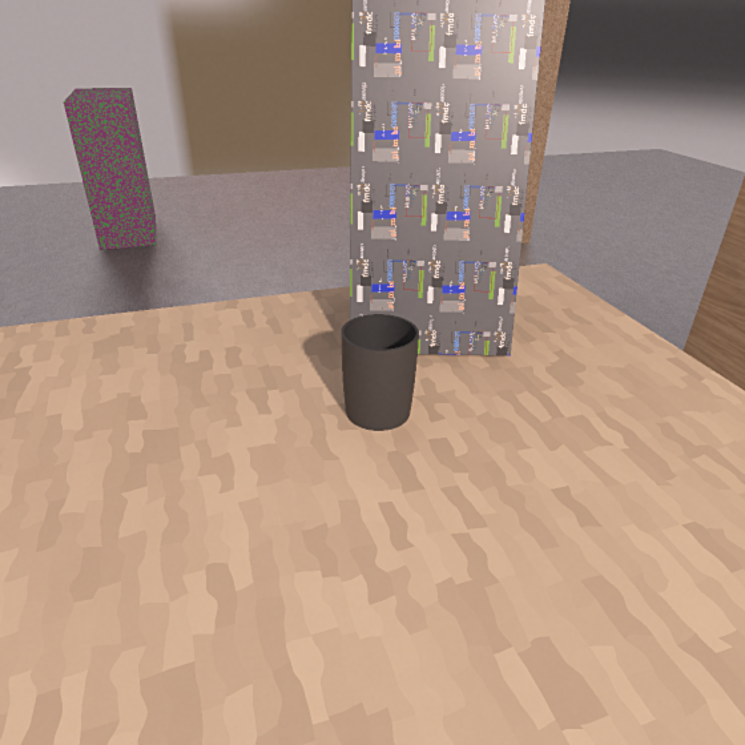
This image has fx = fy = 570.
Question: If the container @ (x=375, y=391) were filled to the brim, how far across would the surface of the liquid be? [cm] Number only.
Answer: 4.4

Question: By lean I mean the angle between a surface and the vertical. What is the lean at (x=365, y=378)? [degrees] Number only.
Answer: 1

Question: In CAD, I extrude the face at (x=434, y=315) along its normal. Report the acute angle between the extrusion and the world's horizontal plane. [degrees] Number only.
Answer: 14

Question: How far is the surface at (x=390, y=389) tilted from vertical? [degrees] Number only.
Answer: 2

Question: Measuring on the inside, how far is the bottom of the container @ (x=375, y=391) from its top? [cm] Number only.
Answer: 5.6

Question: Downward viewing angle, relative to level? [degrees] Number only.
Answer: 32

